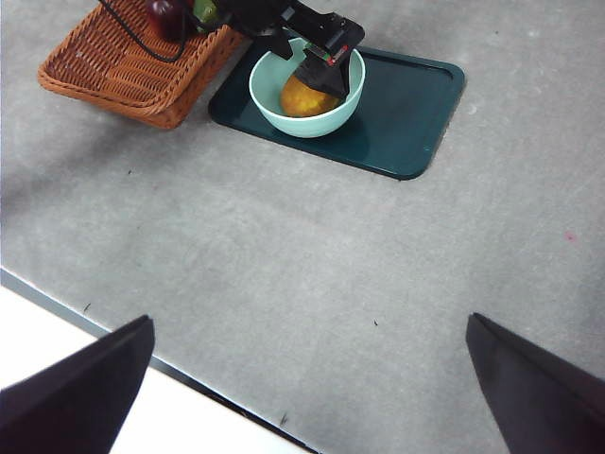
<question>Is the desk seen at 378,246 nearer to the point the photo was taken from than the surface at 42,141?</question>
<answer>yes</answer>
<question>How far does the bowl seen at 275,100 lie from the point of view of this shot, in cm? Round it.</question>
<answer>46 cm.</answer>
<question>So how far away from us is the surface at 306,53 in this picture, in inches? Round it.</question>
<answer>The depth is 17 in.</answer>
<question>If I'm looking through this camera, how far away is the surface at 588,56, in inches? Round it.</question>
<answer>Its depth is about 19 in.</answer>
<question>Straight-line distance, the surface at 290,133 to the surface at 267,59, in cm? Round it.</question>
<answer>They're about 9 cm apart.</answer>
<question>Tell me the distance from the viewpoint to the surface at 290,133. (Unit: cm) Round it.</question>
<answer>I'd estimate 44 cm.</answer>
